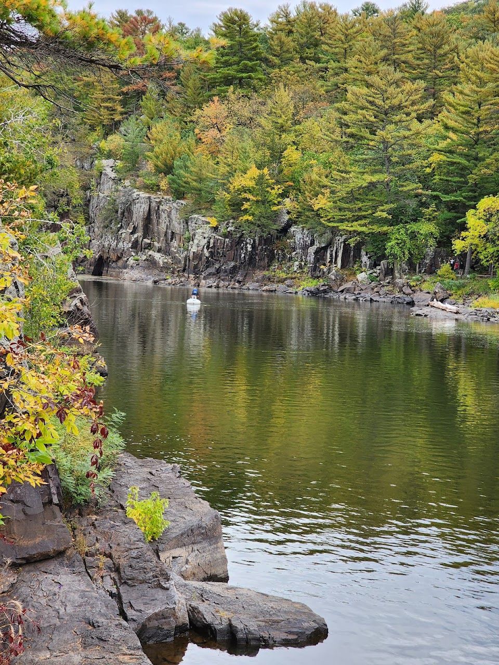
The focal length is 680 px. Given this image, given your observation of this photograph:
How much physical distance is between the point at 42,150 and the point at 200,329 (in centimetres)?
2242

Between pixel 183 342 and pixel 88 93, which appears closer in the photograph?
pixel 88 93

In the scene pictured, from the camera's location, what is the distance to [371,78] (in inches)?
2889

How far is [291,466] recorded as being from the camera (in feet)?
58.9

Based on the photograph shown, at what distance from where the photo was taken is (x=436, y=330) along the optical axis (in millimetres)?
48062

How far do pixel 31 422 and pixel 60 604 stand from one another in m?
2.64

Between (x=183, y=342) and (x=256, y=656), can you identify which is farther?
(x=183, y=342)

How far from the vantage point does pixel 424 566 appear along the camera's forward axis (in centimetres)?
1270

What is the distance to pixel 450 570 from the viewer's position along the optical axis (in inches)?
494

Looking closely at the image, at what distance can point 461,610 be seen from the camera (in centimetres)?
1118

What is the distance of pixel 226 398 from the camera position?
83.1ft

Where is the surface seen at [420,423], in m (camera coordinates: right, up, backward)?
(5.82, -3.09, -23.03)

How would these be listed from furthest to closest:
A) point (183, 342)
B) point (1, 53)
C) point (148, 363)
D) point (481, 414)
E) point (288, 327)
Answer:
point (288, 327) > point (183, 342) > point (148, 363) > point (481, 414) > point (1, 53)

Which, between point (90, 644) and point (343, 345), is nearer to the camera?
point (90, 644)

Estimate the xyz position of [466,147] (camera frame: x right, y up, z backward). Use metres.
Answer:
(22.48, 19.14, -70.00)

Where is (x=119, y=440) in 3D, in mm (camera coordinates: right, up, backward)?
(-2768, -2313, -14422)

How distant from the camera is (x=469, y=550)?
1333 cm

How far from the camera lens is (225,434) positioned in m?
20.6

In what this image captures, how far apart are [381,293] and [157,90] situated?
6382 cm

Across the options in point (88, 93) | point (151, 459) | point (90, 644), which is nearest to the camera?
point (90, 644)

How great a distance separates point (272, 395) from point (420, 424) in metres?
5.92

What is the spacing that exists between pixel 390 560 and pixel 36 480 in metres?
7.44

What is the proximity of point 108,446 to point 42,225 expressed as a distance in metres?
30.3
